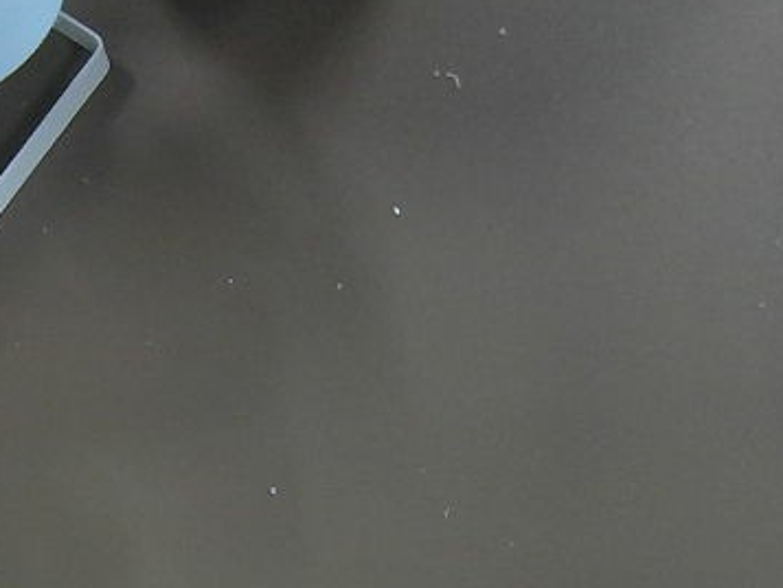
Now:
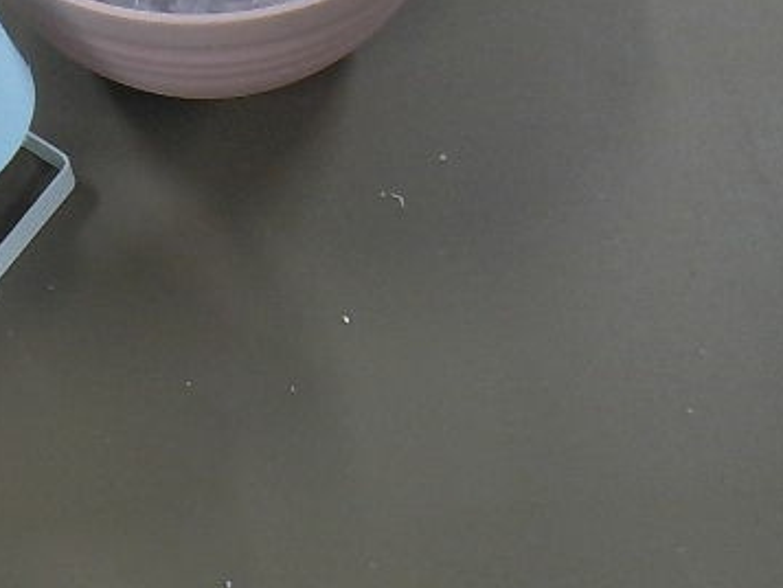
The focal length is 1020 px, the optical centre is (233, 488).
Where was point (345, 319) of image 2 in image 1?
[396, 210]
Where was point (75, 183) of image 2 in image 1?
[109, 66]
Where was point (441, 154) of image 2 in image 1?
[501, 28]
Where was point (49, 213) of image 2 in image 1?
[82, 100]
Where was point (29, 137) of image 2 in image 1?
[61, 17]
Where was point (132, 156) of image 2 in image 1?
[169, 36]
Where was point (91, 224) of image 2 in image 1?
[126, 112]
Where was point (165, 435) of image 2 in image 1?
[208, 336]
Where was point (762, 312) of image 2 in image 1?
out of view
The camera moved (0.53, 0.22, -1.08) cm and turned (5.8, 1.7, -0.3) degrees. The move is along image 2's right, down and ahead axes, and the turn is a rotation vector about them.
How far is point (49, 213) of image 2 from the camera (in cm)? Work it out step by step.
Same point in image 1: (82, 100)
Lens distortion: small
Without the rotation = (82, 100) rotated by (-5.8, -1.7, 0.3) degrees = (58, 212)
Parallax in x = 58 - 49 = 9 px, too small to triangulate
Depth ≈ 40.2 cm
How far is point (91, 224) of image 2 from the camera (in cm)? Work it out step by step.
Same point in image 1: (126, 112)
Lens distortion: small
Without the rotation = (126, 112) rotated by (-5.8, -1.7, 0.3) degrees = (101, 224)
Parallax in x = 101 - 91 = 10 px
Pixels from centre = 101 - 233 = -132 px
Depth = (focal length * move right - pixels from centre * move ahead) / parallax = (1020 * 0.53 - (-132) * (-1.08)) / 10 = (540.6 - 142.56) / 10 = 398.04 / 10 = 39.8 cm
